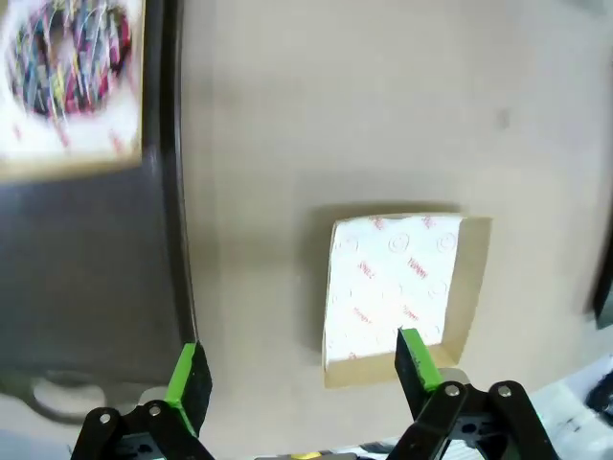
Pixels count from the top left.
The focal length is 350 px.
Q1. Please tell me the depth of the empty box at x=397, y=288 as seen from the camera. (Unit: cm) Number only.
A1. 28.2

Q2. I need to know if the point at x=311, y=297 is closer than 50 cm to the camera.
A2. yes

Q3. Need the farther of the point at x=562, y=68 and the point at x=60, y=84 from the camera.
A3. point at x=562, y=68

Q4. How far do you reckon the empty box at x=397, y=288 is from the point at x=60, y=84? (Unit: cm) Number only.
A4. 28.6

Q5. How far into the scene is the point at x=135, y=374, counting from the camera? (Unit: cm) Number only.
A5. 25.9

